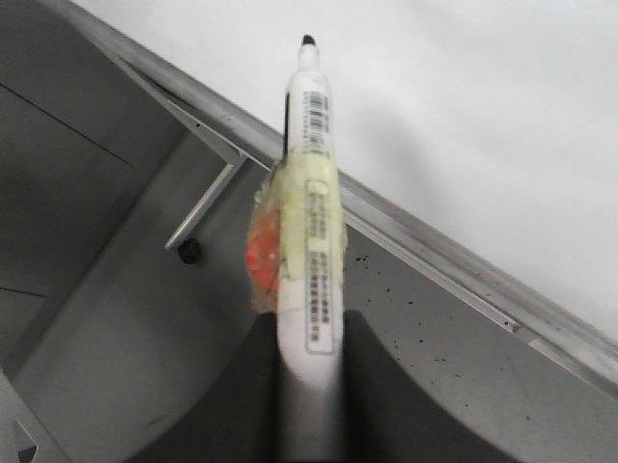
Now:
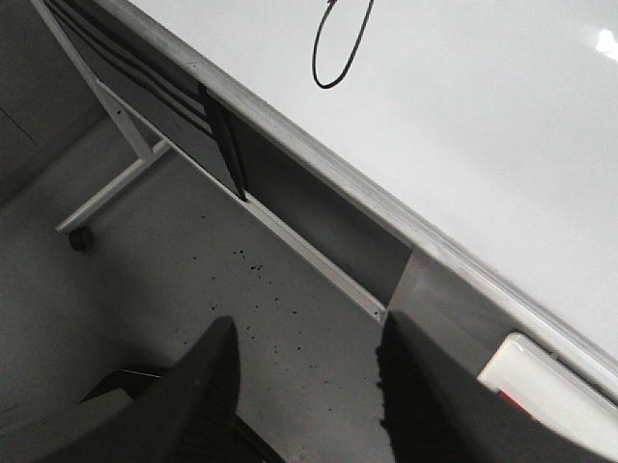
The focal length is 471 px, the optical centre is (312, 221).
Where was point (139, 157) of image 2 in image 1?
[228, 163]
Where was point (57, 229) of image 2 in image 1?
[165, 246]
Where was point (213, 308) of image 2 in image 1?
hidden
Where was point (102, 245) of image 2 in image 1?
[210, 255]
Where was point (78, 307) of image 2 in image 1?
[199, 318]
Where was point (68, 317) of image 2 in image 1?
[191, 329]
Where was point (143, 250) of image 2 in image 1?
hidden
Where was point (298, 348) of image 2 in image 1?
[421, 341]
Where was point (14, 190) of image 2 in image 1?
[124, 213]
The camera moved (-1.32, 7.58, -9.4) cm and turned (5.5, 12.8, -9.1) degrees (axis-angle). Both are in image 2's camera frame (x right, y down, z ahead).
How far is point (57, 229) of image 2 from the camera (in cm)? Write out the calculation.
Same point in image 1: (165, 246)
Lens distortion: small
Corrected for the turn = (165, 246) rotated by (-5.5, -12.8, 9.1) degrees = (31, 261)
Parallax in y = 261 − 229 = 32 px
Pixels from centre = 261 − 221 = 40 px
Depth = (focal length × move down − pixels from centre × move ahead) / parallax = (471 × 7.58 − 40 × (-9.4)) / 32 = (3570.18 − (-376)) / 32 = 3946.18 / 32 = 123.3 cm
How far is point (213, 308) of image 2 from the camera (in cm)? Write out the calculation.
Same point in image 1: hidden, so can't triangulate
Depth ≈ 115.4 cm
